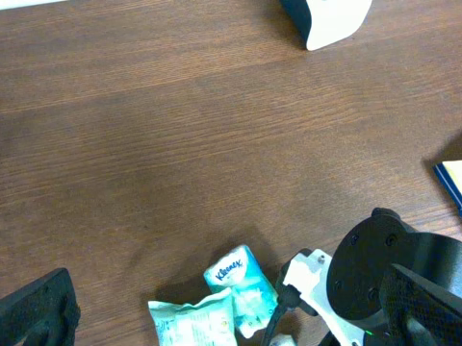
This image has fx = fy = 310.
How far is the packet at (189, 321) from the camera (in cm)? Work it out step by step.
Actual size ~ 7.2 cm
Edge pixels: (155, 326), (232, 317)
Size in the image = sqrt((232 - 155)**2 + (326 - 317)**2) = 78 px
Distance = focal length * actual size / size in the image = 310 * 7.2 / 78 = 28.6 cm
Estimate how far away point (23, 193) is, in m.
0.337
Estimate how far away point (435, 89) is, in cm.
42.0
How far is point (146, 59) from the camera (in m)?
0.394
